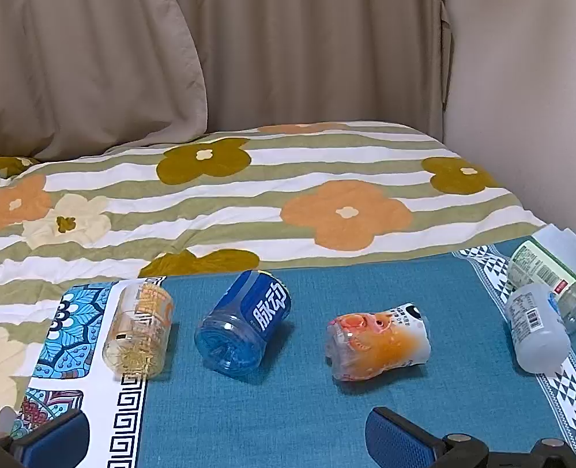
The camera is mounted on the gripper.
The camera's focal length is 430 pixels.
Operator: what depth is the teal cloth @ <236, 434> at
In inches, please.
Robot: Maybe 13.0 inches.
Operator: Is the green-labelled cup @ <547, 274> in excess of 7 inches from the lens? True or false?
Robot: True.
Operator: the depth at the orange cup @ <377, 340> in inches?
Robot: Around 13.7 inches.
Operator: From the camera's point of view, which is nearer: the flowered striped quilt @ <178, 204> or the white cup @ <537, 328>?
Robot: The white cup is nearer.
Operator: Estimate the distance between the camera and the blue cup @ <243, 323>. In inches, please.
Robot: Roughly 14.2 inches.
